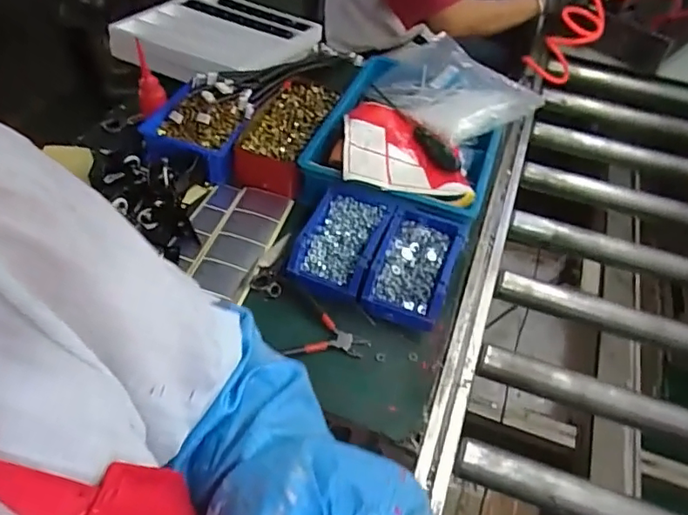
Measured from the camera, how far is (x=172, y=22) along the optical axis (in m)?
1.116

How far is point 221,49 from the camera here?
42.83 inches

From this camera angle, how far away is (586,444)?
96.0 cm

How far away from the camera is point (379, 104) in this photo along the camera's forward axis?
0.973 meters

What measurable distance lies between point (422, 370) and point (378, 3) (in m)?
0.904

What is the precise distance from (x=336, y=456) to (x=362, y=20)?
1.296 m

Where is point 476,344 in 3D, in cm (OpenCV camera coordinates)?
(18.6, 12.2, 77.5)

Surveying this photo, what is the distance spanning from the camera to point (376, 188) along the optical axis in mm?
796

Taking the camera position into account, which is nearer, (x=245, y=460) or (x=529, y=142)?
(x=245, y=460)

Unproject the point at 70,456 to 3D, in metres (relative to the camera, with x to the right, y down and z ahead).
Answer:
(-0.096, 0.070, 0.193)

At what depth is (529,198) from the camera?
1.086 metres

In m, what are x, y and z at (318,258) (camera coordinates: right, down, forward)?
(-0.036, 0.002, 0.768)

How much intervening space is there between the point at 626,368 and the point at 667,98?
64.3 centimetres

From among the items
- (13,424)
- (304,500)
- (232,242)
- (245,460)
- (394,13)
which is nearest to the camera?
(13,424)

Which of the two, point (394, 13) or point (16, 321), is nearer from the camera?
point (16, 321)

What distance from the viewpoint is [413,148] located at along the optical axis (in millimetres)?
895

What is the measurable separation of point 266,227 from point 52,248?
0.645 meters

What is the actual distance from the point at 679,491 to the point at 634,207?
0.502m

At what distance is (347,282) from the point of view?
2.434 ft

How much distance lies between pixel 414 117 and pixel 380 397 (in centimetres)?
51.2

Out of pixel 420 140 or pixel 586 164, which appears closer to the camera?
pixel 420 140

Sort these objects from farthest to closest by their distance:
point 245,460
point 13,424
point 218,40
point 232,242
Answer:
point 218,40 → point 232,242 → point 245,460 → point 13,424

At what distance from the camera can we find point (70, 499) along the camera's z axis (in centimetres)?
18.8
